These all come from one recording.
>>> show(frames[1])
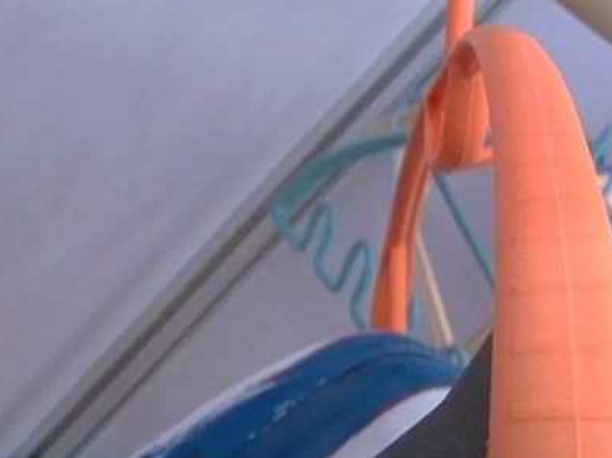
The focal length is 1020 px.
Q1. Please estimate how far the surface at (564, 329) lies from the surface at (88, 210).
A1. roughly 55.4 cm

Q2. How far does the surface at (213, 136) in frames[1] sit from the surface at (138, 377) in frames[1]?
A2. 24.1 cm

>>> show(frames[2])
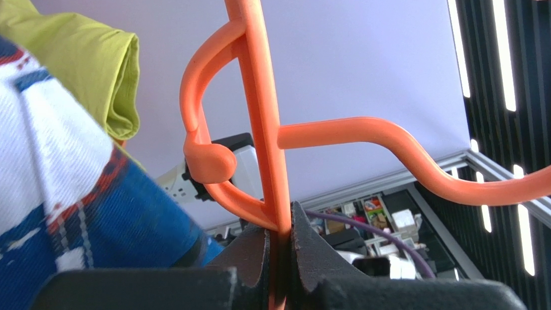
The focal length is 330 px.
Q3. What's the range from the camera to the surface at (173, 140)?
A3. The camera is 85.4 cm from the surface at (173, 140).

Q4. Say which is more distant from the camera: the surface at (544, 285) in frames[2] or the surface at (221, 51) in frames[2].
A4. The surface at (544, 285) in frames[2] sits farther back.

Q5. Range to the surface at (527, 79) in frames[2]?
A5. Around 225.1 cm.

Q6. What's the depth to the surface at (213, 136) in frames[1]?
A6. The camera is 66.1 cm from the surface at (213, 136) in frames[1].

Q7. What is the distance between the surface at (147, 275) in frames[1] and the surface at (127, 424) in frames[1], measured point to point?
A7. They're about 14.3 cm apart.

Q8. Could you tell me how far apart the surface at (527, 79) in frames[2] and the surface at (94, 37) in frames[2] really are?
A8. About 274.4 cm apart.

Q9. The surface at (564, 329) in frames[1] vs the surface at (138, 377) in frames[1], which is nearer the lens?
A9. The surface at (564, 329) in frames[1] is closer to the camera.

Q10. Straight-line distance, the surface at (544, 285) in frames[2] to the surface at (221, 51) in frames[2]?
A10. I get 396.3 cm.

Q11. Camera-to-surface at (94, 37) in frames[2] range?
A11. 42.8 cm or so.

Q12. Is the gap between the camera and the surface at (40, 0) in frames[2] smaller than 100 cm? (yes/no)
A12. yes

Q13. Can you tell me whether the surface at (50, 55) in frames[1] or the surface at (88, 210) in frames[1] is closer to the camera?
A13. The surface at (50, 55) in frames[1] is in front.

